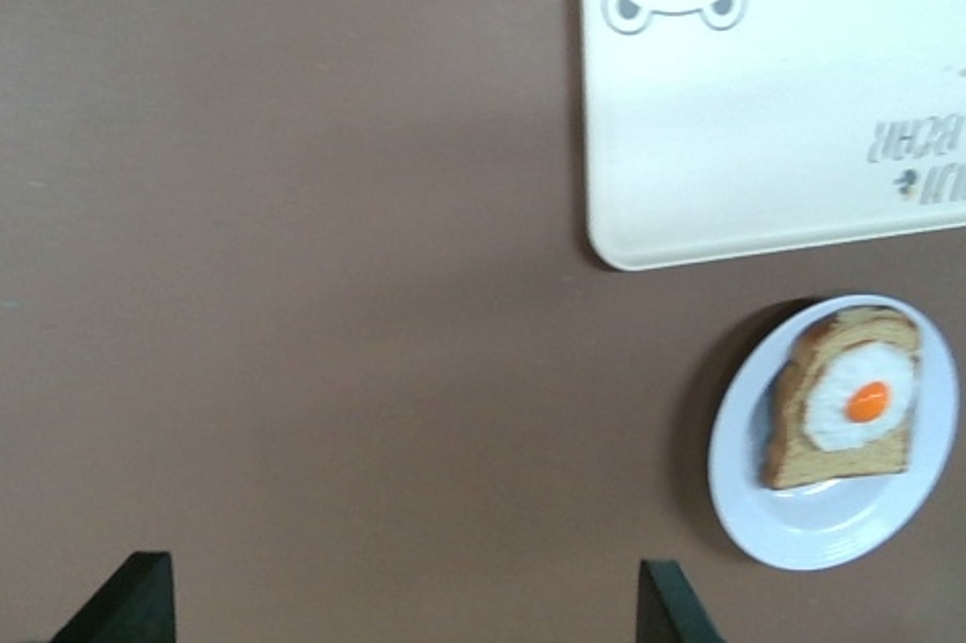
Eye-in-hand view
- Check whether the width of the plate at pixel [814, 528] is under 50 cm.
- yes
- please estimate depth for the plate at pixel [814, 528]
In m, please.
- 0.615 m
